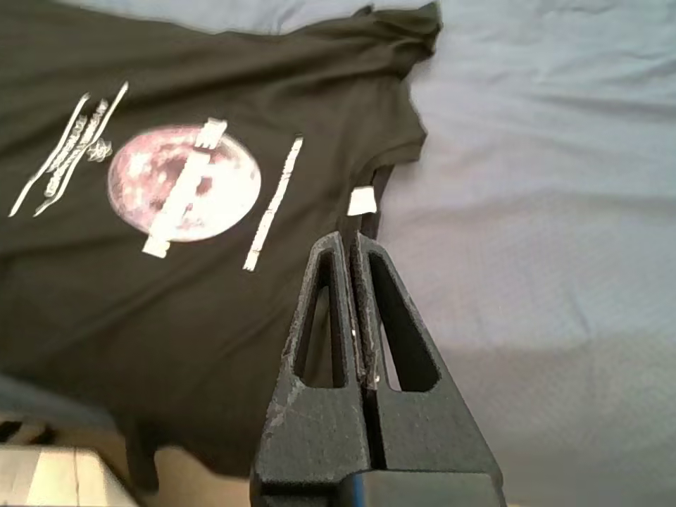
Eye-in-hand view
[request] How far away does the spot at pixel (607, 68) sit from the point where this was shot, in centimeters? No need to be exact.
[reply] Looks like 53 centimeters.
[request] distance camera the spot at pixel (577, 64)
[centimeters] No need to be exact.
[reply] 54 centimeters or so.
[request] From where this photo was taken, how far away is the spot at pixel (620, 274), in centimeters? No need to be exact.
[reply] Roughly 38 centimeters.
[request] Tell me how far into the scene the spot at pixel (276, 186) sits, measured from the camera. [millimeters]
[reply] Its depth is about 377 millimeters.
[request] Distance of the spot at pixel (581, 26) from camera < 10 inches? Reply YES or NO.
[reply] NO
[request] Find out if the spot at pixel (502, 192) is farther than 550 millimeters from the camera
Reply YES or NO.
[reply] NO
